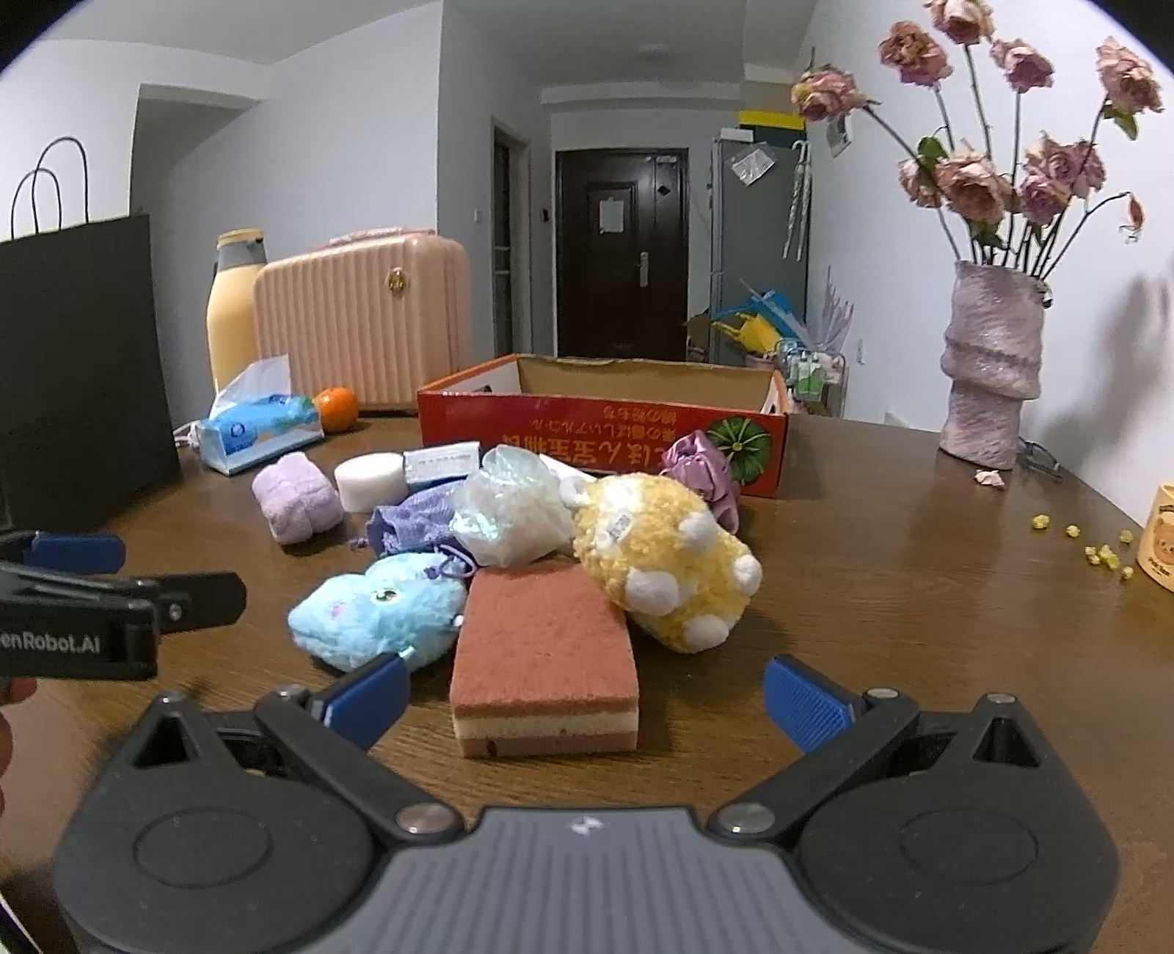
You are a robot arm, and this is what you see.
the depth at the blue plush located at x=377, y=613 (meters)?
0.222 meters.

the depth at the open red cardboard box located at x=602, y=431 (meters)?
0.439 meters.

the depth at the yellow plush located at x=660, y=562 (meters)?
0.199 meters.

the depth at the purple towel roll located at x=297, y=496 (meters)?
0.338 meters.

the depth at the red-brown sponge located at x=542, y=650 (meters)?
0.210 meters.

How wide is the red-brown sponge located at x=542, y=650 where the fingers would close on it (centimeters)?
6.9 centimeters.

